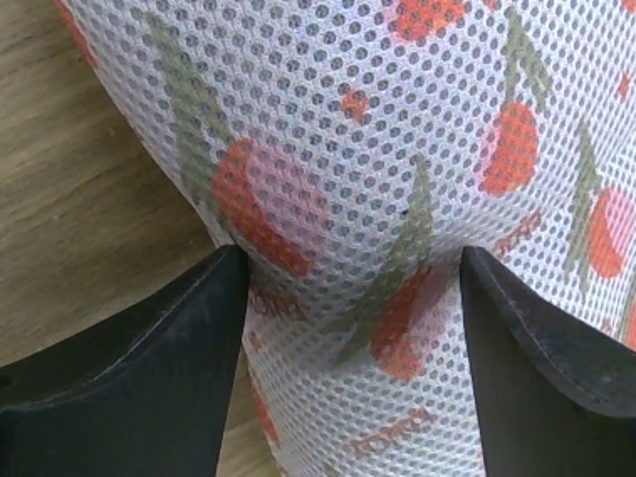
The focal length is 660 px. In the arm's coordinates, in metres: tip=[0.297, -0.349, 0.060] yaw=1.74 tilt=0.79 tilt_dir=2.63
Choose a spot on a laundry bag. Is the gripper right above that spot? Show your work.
Laundry bag: at (400, 12)
Going straight down, the gripper lands at: (352, 262)
Gap right in the picture ≈ 0.001 m
Gap up in the picture ≈ 0.056 m
Picture right, in the arm's axes = (cos(yaw), sin(yaw)) = (cos(1.74), sin(1.74)) = (-0.168, 0.986)
Picture up, in the arm's axes = (-sin(yaw), cos(yaw)) = (-0.986, -0.168)
Move = gap right * picture right + gap up * picture up = 0.001 * (-0.168, 0.986) + 0.056 * (-0.986, -0.168) = (-0.055, -0.008) m
Target = tip + move = (0.297, -0.349) + (-0.055, -0.008) = (0.242, -0.357) m
Length of the move = sqrt((-0.055)^2 + (-0.008)^2) = 0.056 m
Lined up (within 0.02 m)? 0.056 >= 0.02, so no
